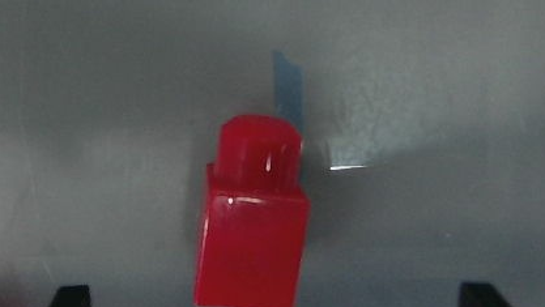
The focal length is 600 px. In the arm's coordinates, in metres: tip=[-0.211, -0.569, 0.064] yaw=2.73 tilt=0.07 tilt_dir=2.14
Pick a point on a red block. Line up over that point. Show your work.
Red block: at (255, 220)
Where the gripper would land: (266, 253)
Error right in the image ≈ -0.003 m
Error up in the image ≈ 0.010 m
Image right, in the arm's axes = (cos(yaw), sin(yaw)) = (cos(2.73), sin(2.73)) = (-0.916, 0.400)
Image up, in the arm's axes = (-sin(yaw), cos(yaw)) = (-0.400, -0.916)
Move = error right × image right + error up × image up = -0.003 × (-0.916, 0.400) + 0.010 × (-0.400, -0.916) = (-0.001, -0.010) m
Target = tip + move = (-0.211, -0.569) + (-0.001, -0.010) = (-0.212, -0.579) m
Distance to move = √((-0.001)² + (-0.010)²) = 0.010 m
Lined up already (within 0.02 m)? 0.010 < 0.02, so yes
